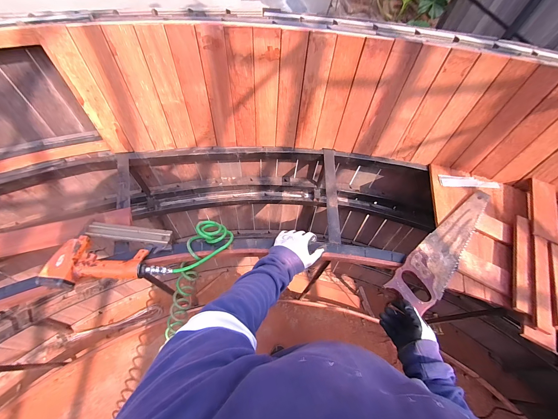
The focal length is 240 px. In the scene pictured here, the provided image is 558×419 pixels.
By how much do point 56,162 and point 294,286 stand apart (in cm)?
116.4

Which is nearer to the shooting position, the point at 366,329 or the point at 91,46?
the point at 91,46

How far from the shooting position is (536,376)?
3.606ft

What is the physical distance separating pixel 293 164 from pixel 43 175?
820 mm

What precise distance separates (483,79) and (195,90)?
0.745 meters

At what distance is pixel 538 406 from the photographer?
3.712ft

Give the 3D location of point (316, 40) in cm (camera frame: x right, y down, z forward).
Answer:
(9.2, -40.7, 59.0)

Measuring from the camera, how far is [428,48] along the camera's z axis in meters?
0.579

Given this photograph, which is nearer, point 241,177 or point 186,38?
point 186,38

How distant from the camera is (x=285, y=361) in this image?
0.857 ft

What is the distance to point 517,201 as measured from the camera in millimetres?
741

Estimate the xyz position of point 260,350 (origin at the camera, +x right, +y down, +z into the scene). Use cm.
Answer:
(-8.9, 68.5, 118.8)

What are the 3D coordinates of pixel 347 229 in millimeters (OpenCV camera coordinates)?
(340, 103, 1217)

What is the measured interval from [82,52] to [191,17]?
0.858ft

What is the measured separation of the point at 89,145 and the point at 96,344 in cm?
102.5

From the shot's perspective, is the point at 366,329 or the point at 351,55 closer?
the point at 351,55

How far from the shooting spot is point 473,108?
0.663m

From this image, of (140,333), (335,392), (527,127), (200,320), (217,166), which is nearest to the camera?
(335,392)

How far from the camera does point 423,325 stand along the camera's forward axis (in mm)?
528

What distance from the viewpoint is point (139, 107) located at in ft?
2.237

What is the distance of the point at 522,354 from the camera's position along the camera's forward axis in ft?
3.588

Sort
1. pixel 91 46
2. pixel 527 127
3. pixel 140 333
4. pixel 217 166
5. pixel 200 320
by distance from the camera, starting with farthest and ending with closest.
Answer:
pixel 140 333 → pixel 217 166 → pixel 527 127 → pixel 91 46 → pixel 200 320

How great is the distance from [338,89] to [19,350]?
5.620 feet
